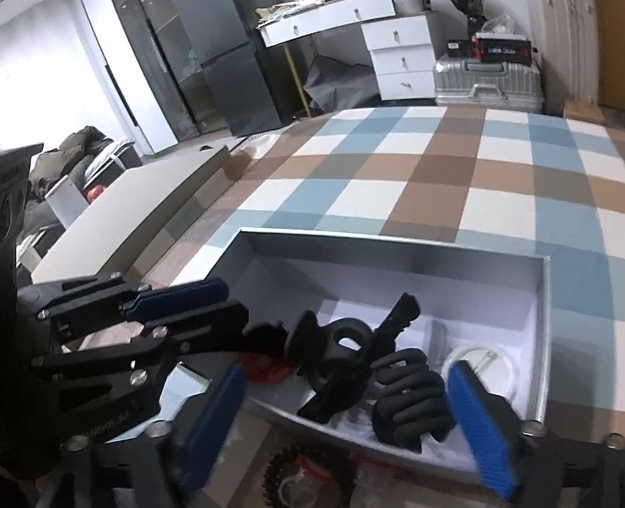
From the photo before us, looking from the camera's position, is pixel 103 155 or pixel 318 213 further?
pixel 103 155

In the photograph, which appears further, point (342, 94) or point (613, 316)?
point (342, 94)

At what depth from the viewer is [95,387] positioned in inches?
3.51

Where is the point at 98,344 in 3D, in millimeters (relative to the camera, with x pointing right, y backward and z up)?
(-240, -279, -92)

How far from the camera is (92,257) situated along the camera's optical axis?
353mm

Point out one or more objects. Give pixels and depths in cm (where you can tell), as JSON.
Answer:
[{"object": "long black hair clip", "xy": [364, 359], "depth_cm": 14.1}, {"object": "dark beaded bracelet", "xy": [307, 492]}, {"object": "grey box", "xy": [546, 333], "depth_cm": 9.2}, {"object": "pale ring", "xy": [480, 359]}]

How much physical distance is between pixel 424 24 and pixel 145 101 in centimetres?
243.7

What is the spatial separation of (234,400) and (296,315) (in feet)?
0.415

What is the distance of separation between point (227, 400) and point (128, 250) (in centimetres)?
32.7

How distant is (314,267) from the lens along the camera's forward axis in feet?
0.659

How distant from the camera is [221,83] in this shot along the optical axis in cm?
190.2

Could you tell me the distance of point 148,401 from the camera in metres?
0.096

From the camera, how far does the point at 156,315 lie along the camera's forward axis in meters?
0.149

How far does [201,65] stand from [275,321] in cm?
225.9

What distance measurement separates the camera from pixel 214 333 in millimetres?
141

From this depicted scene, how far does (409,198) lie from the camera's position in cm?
28.3

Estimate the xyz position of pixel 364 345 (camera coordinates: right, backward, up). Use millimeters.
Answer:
(25, -148, -45)

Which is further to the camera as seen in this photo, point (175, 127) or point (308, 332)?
point (175, 127)
